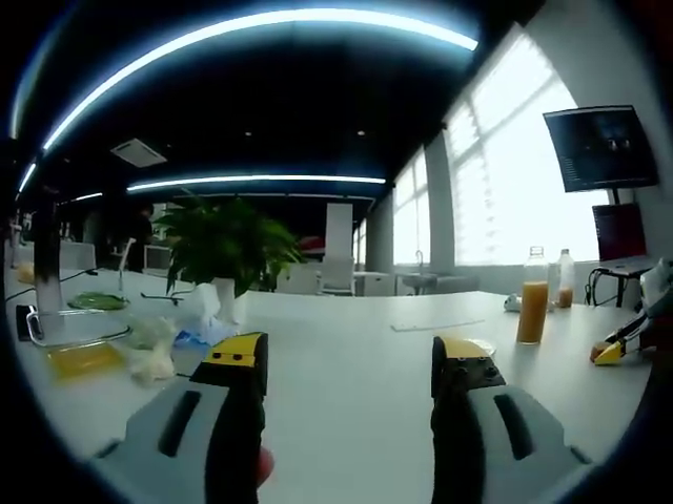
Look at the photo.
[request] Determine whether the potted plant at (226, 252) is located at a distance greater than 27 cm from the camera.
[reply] yes
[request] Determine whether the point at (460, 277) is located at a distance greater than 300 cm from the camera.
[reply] no
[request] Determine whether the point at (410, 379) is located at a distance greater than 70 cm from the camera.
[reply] no
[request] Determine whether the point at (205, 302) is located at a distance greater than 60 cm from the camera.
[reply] no
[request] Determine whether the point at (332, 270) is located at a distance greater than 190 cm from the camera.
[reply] yes
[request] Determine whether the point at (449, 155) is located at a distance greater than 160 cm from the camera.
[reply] yes
